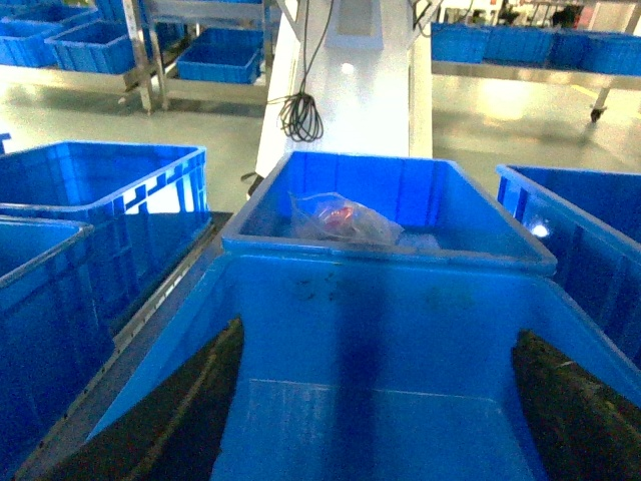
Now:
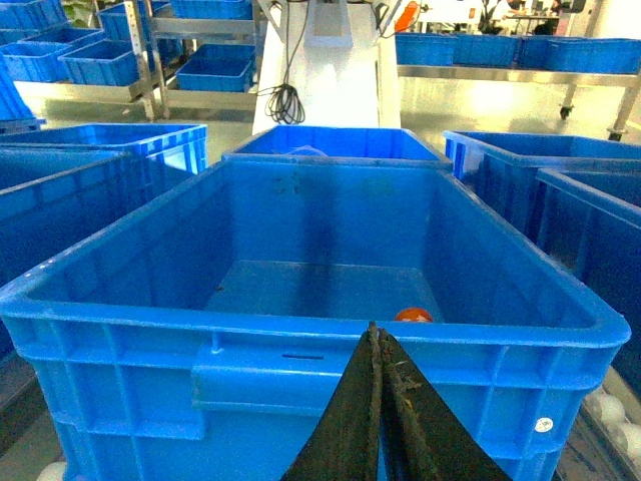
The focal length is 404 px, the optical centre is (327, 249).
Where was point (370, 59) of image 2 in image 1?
[403, 65]
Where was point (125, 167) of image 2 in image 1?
[86, 250]
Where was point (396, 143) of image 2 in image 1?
[437, 180]
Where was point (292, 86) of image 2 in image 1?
[310, 95]
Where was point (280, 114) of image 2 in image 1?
[294, 127]
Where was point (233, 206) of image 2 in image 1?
[240, 313]
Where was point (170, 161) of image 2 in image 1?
[158, 205]
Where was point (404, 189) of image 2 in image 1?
[487, 301]
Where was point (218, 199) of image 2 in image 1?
[218, 323]
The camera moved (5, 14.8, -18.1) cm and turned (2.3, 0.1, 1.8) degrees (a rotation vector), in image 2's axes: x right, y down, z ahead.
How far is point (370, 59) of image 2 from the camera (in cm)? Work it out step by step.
Same point in image 1: (403, 65)
Lens distortion: small
Corrected for the turn = (403, 65) rotated by (-2.3, -0.1, -1.8) degrees = (396, 82)
Shift in x = 396 - 370 = 26 px
Pixels from centre = 396 - 327 = 69 px
Depth = (focal length · move right - pixels from centre · move ahead) / shift = (404 · 5 - 69 · (-18.1)) / 26 = (2020 - (-1248.9)) / 26 = 3268.9 / 26 = 125.7 cm
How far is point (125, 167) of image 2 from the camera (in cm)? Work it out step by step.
Same point in image 1: (86, 250)
Lens distortion: small
Corrected for the turn = (86, 250) rotated by (-2.3, -0.1, -1.8) degrees = (85, 274)
Shift in y = 274 - 167 = 107 px
Pixels from centre = 274 - 249 = 25 px
Depth = (focal length · move down - pixels from centre · move ahead) / shift = (404 · 14.8 - 25 · (-18.1)) / 107 = (5979.2 - (-452.5)) / 107 = 6431.7 / 107 = 60.1 cm
